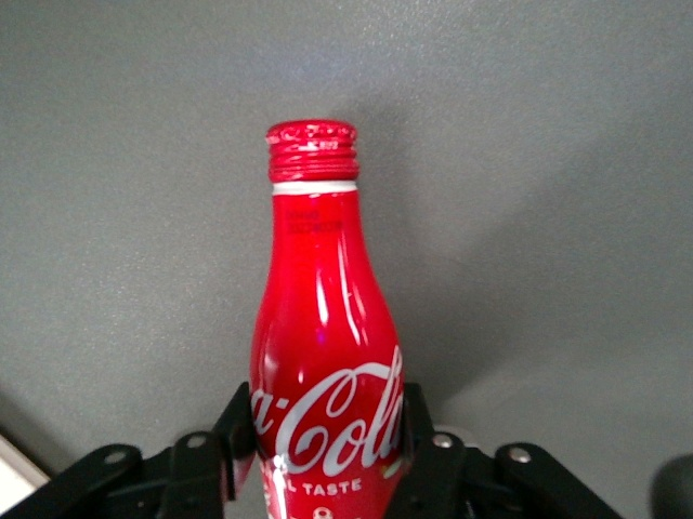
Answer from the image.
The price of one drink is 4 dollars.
Point (141, 38) and point (263, 173): distance (inches)? Reply in plain English.
Around 2.6 in, point to point.
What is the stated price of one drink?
The stated price of one drink is 4 dollars.
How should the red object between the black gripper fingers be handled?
Grip it gently and keep it upright.
How far are point (459, 403) and point (506, 195) from each other (inches)? Reply in plain English.
That's roughly 3.4 in.
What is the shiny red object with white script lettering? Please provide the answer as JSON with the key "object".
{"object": "Coca-Cola bottle"}
What's the spatial distance between the bottle at (323, 346) and point (676, 51) (inches)? Reply in plain English.
The distance is about 6.2 in.
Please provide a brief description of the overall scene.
A red Coca-Cola bottle with a red cap and white lettering is positioned between the black fingers of a gripper. Behind it is a plain grey surface with soft shadows. A bright, pale area is partly visible in the lower left corner.
What is the depth value of the bottle at (323, 346) (inches)? Reply in plain English.
Roughly 4.6 in from the viewpoint.
